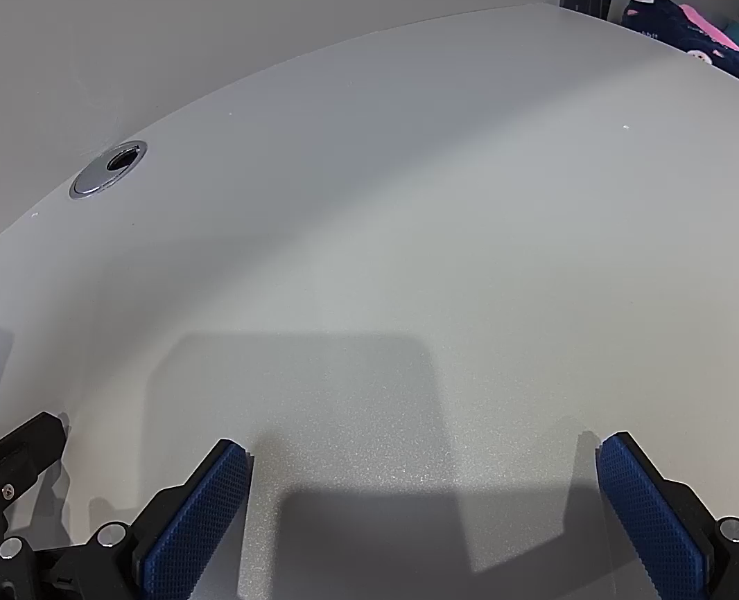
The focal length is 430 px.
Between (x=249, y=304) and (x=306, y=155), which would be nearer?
(x=249, y=304)

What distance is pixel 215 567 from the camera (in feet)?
0.314

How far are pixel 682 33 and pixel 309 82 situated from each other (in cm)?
64.1

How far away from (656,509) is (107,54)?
37.8cm

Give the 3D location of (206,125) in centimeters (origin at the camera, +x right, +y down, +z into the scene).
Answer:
(-11.5, -12.0, 26.1)

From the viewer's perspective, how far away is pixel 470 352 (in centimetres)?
13.0

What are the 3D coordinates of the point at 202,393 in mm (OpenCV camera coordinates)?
(-56, 30, 132)

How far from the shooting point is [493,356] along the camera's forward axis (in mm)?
129

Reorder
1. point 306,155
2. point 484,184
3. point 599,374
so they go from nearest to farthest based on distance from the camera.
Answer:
point 599,374
point 484,184
point 306,155

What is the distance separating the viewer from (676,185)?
0.177 metres

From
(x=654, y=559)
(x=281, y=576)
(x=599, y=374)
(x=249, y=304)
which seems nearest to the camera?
(x=654, y=559)

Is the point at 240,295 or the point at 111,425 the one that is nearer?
the point at 111,425

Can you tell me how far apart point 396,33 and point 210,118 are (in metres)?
0.206

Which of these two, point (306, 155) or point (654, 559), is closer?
point (654, 559)

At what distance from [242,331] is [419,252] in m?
0.071

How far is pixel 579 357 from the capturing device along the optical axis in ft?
0.408

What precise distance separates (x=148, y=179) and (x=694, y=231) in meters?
0.296

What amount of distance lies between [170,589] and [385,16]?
453mm

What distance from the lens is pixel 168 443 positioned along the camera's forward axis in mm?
121

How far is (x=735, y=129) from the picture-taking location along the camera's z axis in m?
0.223

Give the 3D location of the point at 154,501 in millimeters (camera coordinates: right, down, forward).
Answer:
(-49, 43, 78)

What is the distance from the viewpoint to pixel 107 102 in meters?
0.253

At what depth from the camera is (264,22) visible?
0.296 meters
